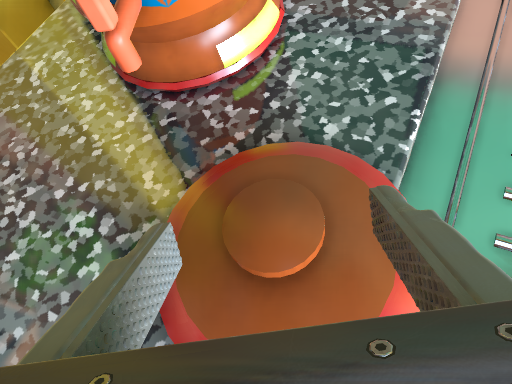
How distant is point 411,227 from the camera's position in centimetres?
12.8

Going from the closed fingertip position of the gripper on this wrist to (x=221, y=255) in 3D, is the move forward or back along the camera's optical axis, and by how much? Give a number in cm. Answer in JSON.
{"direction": "forward", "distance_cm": 4.5}

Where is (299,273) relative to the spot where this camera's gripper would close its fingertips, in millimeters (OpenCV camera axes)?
(17, 28, 28)

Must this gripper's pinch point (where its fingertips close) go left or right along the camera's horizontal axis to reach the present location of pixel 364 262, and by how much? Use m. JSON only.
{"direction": "right", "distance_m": 0.054}

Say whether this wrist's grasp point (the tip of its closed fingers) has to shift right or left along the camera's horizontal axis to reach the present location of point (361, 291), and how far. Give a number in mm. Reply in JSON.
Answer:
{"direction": "right", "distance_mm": 50}

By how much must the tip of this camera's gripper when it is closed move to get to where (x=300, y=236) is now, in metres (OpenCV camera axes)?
(0.015, 0.005, 0.010)

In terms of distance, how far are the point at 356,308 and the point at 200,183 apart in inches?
5.31

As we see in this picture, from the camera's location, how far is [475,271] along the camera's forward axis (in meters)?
0.10

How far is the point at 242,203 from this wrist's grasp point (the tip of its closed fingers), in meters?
0.03

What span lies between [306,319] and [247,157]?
121 millimetres

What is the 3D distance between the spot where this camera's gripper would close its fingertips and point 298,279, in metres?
0.04

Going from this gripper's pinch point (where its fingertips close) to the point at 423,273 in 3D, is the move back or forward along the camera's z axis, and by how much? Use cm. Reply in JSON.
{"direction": "back", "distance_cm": 7.5}

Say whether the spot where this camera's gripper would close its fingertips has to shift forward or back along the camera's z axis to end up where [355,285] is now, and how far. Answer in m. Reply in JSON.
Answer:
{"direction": "forward", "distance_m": 0.023}

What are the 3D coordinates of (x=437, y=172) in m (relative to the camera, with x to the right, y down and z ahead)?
(0.143, -0.015, 0.298)

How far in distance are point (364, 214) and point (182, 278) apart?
11.7 centimetres

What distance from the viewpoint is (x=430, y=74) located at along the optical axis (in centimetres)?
30.8

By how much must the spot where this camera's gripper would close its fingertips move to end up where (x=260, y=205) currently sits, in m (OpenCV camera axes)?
(-0.005, -0.010, 0.022)

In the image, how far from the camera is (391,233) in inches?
5.64

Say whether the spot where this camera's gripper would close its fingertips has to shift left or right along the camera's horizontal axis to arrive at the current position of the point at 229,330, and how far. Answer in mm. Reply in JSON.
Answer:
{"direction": "left", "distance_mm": 22}

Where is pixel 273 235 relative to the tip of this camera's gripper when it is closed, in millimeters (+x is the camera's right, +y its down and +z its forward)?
(2, 5, 12)
